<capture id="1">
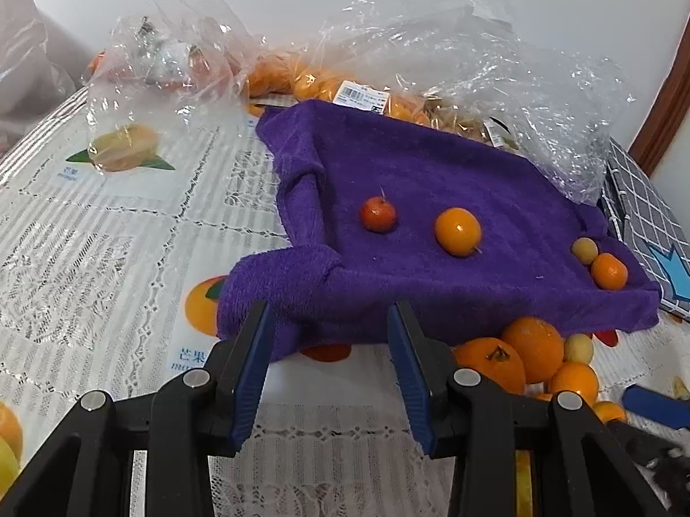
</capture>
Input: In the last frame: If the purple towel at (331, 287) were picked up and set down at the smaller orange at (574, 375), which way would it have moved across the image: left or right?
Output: right
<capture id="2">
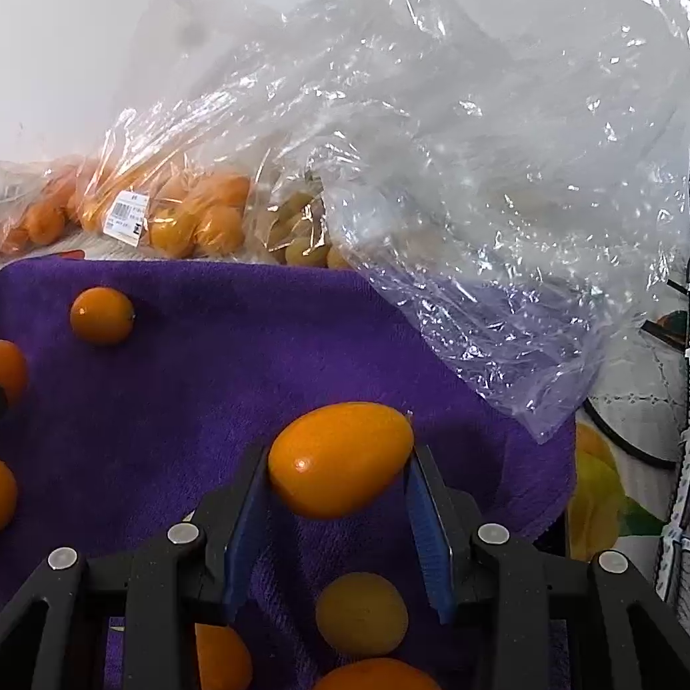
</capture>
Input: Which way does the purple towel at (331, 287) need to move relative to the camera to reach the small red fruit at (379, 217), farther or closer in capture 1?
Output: farther
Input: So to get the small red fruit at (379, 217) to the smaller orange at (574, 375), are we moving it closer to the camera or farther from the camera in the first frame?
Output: closer
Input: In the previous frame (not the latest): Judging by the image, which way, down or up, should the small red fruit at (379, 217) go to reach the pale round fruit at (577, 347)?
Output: down
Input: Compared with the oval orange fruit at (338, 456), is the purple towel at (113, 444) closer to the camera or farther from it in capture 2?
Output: farther
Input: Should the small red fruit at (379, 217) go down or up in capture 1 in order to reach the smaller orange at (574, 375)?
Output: down
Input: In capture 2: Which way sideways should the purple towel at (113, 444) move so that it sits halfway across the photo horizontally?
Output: right
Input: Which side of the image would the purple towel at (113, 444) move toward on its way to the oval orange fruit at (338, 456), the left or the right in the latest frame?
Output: right
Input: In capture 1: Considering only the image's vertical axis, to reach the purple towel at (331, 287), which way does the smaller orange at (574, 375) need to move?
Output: up
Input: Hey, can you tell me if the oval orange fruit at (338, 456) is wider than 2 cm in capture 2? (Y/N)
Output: Y
